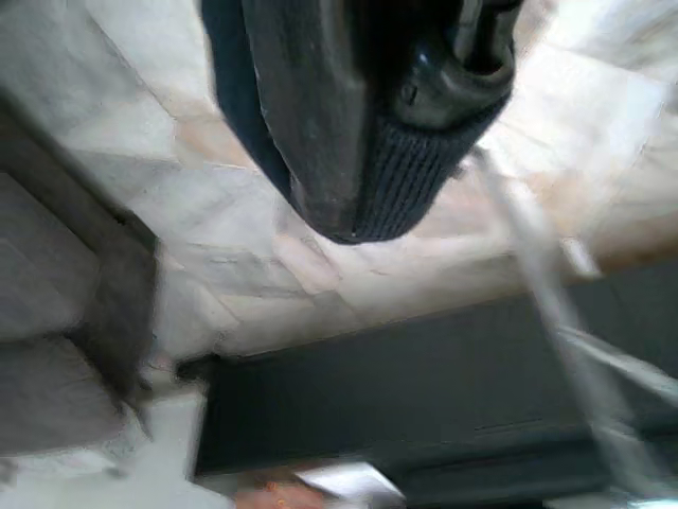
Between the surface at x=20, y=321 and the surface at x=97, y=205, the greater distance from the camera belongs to the surface at x=97, y=205.
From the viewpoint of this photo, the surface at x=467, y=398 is 0.949 m away.
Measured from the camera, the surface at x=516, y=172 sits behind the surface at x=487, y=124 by 0.965 m.
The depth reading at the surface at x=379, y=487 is 1.155 m.
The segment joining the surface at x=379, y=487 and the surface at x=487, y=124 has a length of 1.247 m.
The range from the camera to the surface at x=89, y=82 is 0.876 m.
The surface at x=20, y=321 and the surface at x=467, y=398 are 0.914 m apart.
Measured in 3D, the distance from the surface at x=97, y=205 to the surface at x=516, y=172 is 0.996 m.
